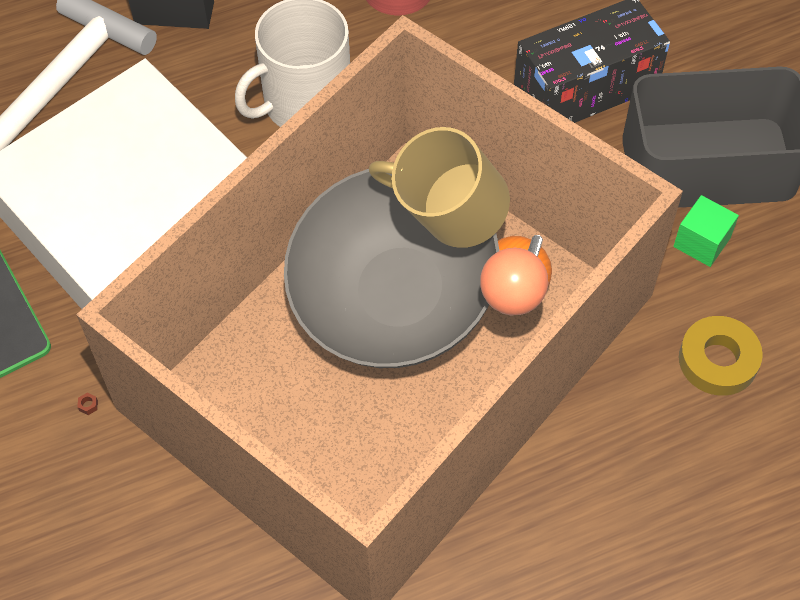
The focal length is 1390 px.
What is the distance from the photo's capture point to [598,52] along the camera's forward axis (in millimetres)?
1339

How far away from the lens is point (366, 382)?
124.1 cm

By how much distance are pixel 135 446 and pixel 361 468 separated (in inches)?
7.87

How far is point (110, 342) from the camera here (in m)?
1.074

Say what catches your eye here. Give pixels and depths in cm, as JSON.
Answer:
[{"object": "ball", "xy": [514, 281], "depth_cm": 113.1}, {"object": "block", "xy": [705, 230], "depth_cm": 127.6}]

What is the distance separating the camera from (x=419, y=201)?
3.995 ft

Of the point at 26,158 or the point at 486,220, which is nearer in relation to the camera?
the point at 486,220

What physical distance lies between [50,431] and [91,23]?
450 mm

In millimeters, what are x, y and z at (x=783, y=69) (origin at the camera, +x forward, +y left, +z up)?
(1320, -365, 220)

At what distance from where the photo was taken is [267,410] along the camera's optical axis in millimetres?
1228

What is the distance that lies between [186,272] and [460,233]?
0.234 m

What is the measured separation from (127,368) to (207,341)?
172 millimetres

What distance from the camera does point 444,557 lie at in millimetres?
1161

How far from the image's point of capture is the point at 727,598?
114.1 cm

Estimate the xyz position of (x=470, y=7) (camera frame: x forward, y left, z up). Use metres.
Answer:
(1.468, -0.075, 0.310)

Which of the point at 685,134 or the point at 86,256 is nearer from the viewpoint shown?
the point at 86,256

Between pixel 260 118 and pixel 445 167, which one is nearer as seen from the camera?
pixel 445 167

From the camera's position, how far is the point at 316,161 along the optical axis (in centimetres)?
124.2
